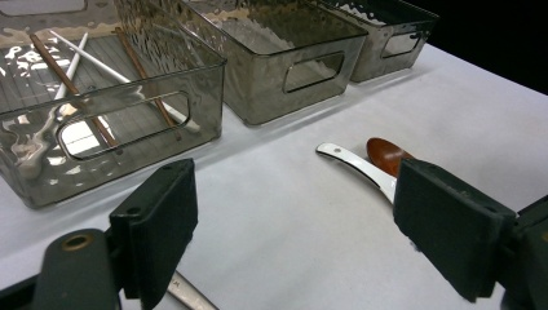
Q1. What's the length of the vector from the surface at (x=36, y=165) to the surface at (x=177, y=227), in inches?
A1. 6

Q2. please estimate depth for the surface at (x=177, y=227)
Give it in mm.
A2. 82

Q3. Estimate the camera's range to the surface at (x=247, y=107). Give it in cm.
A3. 26

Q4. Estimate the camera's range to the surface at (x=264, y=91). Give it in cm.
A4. 25

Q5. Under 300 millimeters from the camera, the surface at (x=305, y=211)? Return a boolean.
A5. True

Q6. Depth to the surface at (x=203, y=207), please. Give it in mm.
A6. 206

